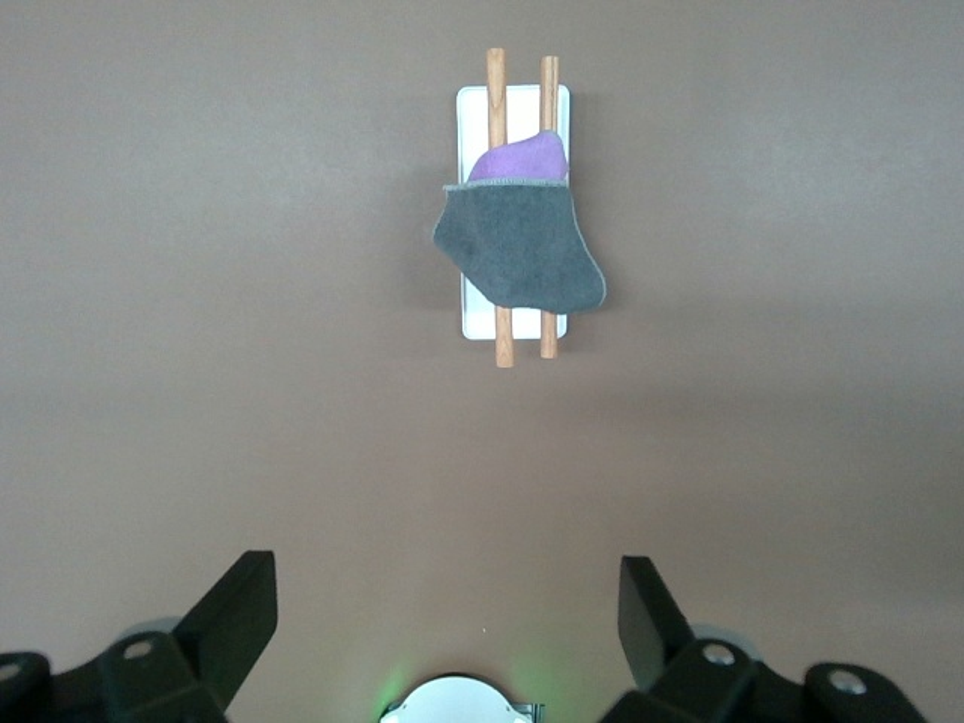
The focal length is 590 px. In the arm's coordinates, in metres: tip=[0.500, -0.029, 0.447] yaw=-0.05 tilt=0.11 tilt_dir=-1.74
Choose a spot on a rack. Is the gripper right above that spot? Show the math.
Rack: pixel (503, 348)
Going straight down, the gripper lands at: (482, 341)
Gap right in the picture ≈ 0.020 m
Gap up in the picture ≈ 0.014 m
Picture right, in the arm's axes = (cos(yaw), sin(yaw)) = (cos(-0.05), sin(-0.05)) = (0.999, -0.050)
Picture up, in the arm's axes = (-sin(yaw), cos(yaw)) = (0.050, 0.999)
Move = gap right · picture right + gap up · picture up = 0.020 · (0.999, -0.050) + 0.014 · (0.050, 0.999) = (0.021, 0.013) m
New position = tip + move = (0.500, -0.029) + (0.021, 0.013) = (0.521, -0.016) m
Distance to move = √(0.021² + 0.013²) = 0.025 m
Lined up (within 0.02 m)? 0.025 ≥ 0.02, so no
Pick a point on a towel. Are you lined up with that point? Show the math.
Towel: pixel (518, 240)
Going straight down, the gripper lands at: (482, 341)
Gap right in the picture ≈ 0.033 m
Gap up in the picture ≈ 0.101 m
Picture right, in the arm's axes = (cos(yaw), sin(yaw)) = (cos(-0.05), sin(-0.05)) = (0.999, -0.050)
Picture up, in the arm's axes = (-sin(yaw), cos(yaw)) = (0.050, 0.999)
Move = gap right · picture right + gap up · picture up = 0.033 · (0.999, -0.050) + 0.101 · (0.050, 0.999) = (0.038, 0.099) m
New position = tip + move = (0.500, -0.029) + (0.038, 0.099) = (0.538, 0.070) m
Distance to move = √(0.038² + 0.099²) = 0.106 m
Lined up (within 0.02 m)? 0.106 ≥ 0.02, so no
